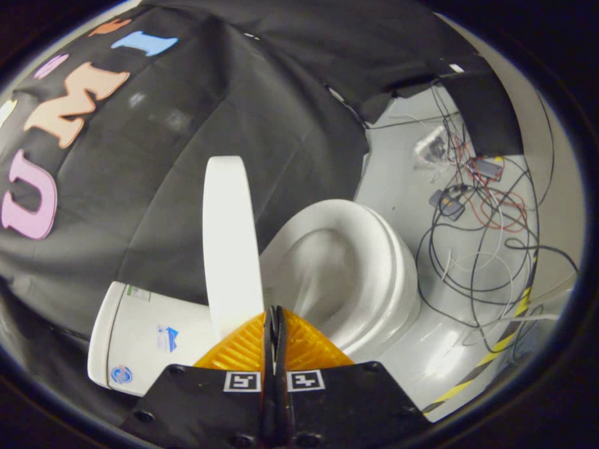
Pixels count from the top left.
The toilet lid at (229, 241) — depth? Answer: 13.6 cm
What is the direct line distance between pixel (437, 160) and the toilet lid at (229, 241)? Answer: 79.1 cm
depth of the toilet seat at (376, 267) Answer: 25.3 cm
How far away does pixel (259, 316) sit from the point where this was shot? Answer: 12.3 cm
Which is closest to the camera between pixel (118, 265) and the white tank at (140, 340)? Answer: the white tank at (140, 340)
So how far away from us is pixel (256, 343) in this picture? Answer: 9.5 cm
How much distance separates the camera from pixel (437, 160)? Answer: 62.9 cm
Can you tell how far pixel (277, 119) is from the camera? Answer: 70.8 cm
